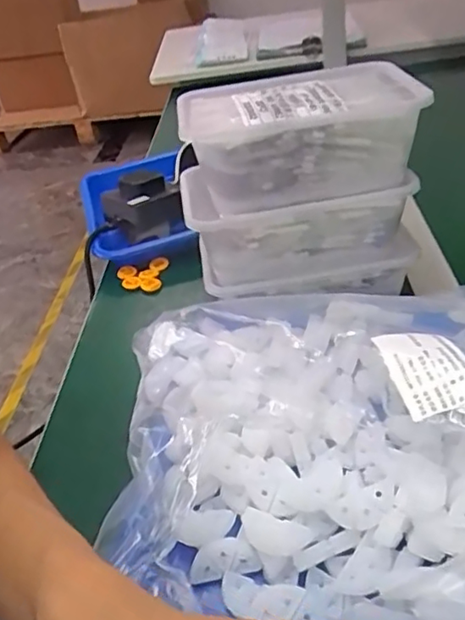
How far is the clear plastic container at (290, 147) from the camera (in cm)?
44.4
